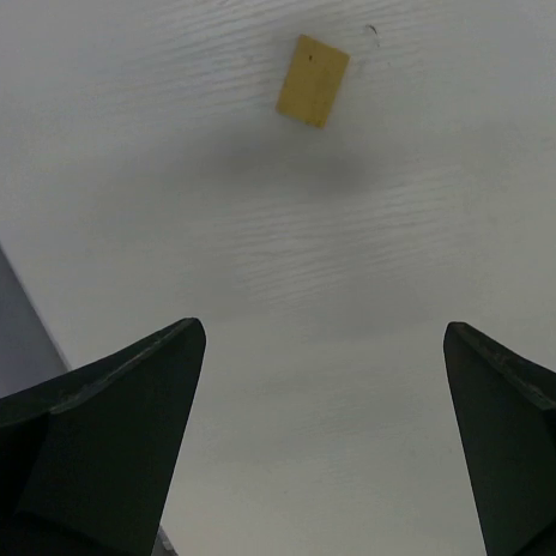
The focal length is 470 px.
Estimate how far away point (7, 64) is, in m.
0.197
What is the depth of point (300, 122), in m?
0.215
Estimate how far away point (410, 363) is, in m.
0.275
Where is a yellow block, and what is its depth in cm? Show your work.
Position in the image: (312, 64)
Endpoints: (297, 119), (326, 44)
Span in the image = √((326 - 297)² + (119 - 44)²) = 80 px
Physical span ≈ 3.3 cm
Distance from the camera = focal length · physical span / span in the image = 470 · 3.3 / 80 = 19.4 cm
